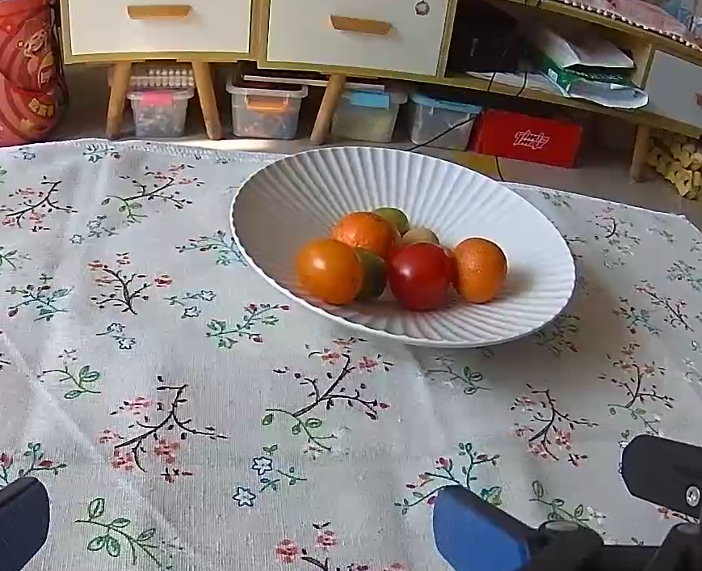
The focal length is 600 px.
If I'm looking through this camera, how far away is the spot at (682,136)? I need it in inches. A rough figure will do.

59 inches

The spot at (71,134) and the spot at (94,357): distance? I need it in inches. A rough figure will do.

43 inches

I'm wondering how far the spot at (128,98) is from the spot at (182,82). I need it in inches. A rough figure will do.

5 inches

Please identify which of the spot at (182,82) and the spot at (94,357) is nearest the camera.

the spot at (94,357)

